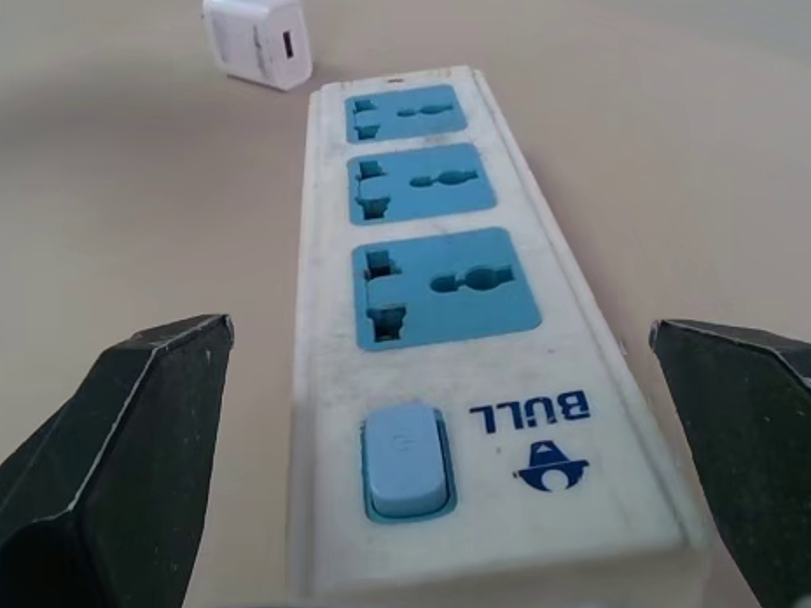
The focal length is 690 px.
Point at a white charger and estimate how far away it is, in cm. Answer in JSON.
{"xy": [257, 39], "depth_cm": 31.1}
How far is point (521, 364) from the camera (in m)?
0.114
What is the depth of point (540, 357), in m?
0.115
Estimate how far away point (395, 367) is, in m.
0.116
